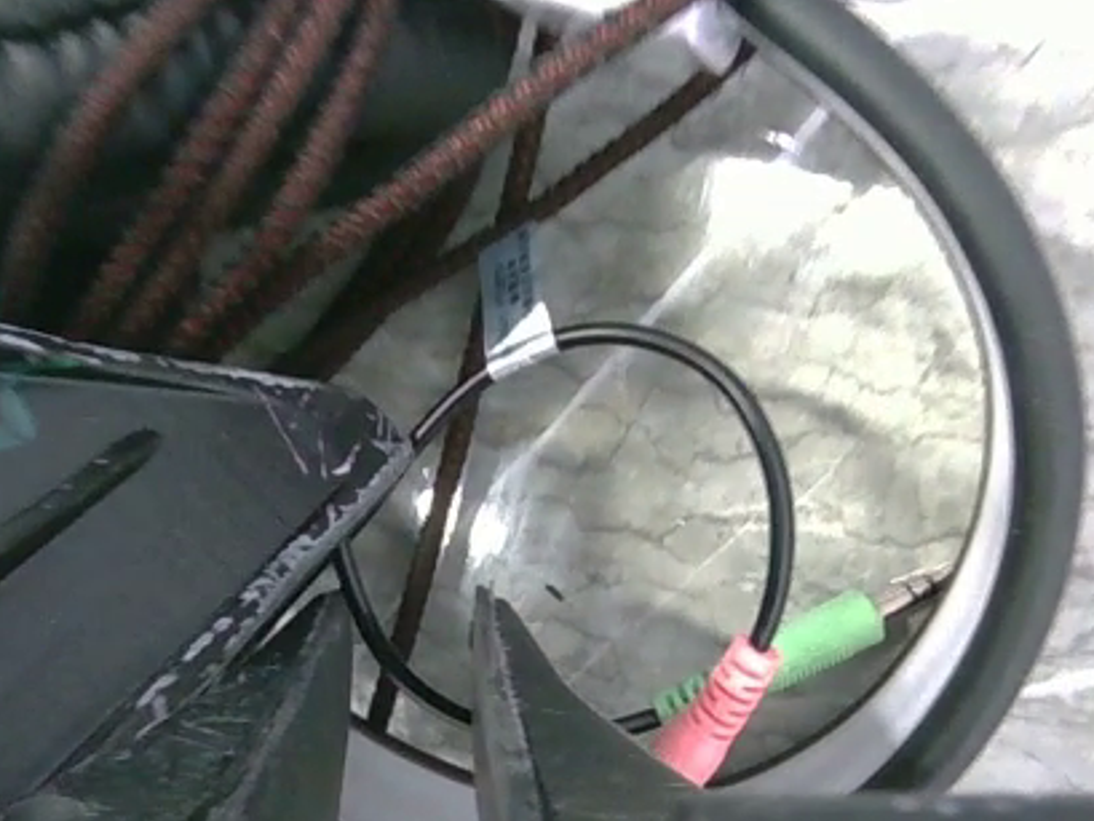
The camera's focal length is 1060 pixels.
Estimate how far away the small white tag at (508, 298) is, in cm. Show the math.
Physical span ≈ 2.1 cm
Opposite edges: (496, 244), (524, 364)
Span in pixels = √((524 - 496)² + (364 - 244)²) = 123 px
Distance = focal length × physical span / span in pixels = 1060 × 2.1 / 123 = 18.1 cm
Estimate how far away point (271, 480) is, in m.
0.129
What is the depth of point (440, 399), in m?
0.193
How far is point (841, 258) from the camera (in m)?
0.156
